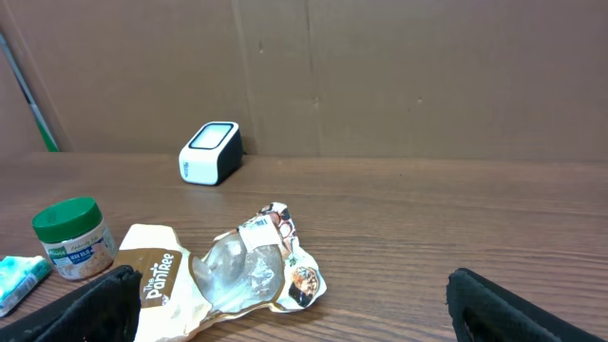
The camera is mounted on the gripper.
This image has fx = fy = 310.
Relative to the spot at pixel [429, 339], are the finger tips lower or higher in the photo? higher
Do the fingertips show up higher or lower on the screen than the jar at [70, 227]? lower
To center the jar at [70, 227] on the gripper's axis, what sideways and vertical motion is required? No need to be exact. left: 10 in, down: 5 in
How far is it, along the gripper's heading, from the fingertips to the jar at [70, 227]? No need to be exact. about 9 in
